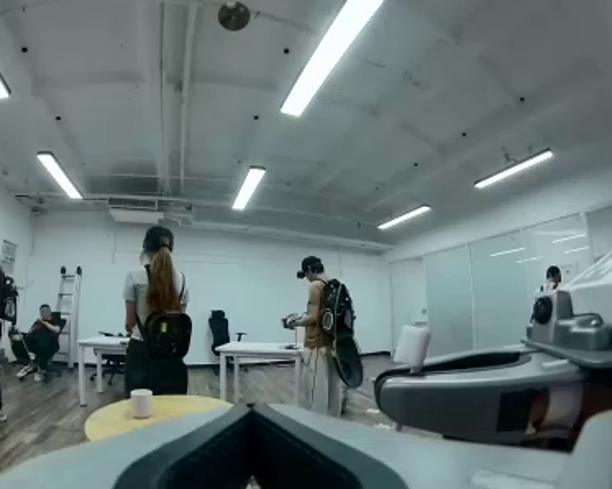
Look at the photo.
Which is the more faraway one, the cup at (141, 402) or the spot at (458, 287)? My answer is the spot at (458, 287).
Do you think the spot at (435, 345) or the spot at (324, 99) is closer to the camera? That would be the spot at (324, 99).
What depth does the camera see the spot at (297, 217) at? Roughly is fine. Roughly 5.4 m from the viewpoint.
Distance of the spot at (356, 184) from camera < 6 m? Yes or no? yes
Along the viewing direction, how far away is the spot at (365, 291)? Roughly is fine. It's 6.0 m away.
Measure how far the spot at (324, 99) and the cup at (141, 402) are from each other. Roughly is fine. It's about 3.4 m.
